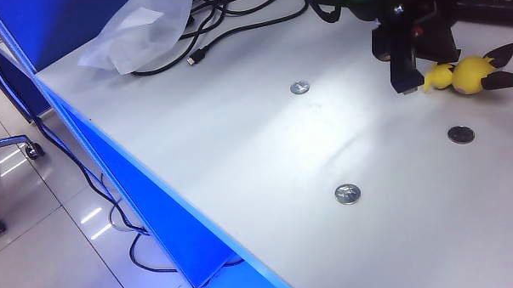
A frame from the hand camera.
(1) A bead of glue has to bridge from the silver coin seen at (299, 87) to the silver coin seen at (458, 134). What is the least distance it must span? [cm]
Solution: around 13 cm
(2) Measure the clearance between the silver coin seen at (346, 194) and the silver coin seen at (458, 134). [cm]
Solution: around 9 cm
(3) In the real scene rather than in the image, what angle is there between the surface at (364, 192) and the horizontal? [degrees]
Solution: around 0 deg
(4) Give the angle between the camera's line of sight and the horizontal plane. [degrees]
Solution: around 45 deg
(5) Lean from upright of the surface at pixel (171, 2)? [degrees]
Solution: around 57 deg
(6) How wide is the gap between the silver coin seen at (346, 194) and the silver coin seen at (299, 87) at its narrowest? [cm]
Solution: around 12 cm
